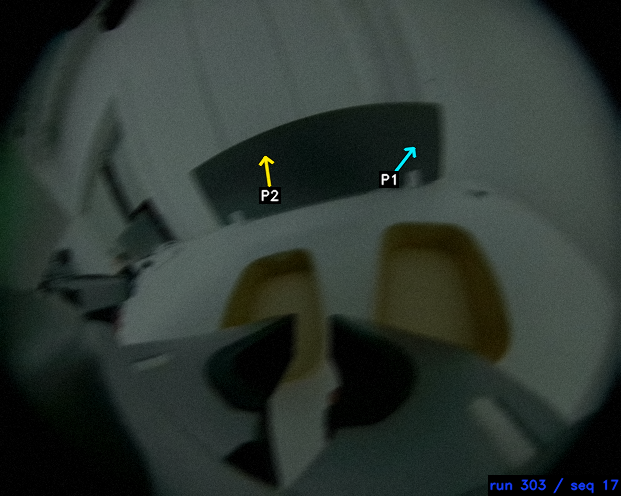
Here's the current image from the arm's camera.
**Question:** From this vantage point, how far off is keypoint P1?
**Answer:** 32.3 centimeters

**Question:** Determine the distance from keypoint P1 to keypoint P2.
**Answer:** 42.6 centimeters

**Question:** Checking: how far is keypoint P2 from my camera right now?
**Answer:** 37.0 centimeters

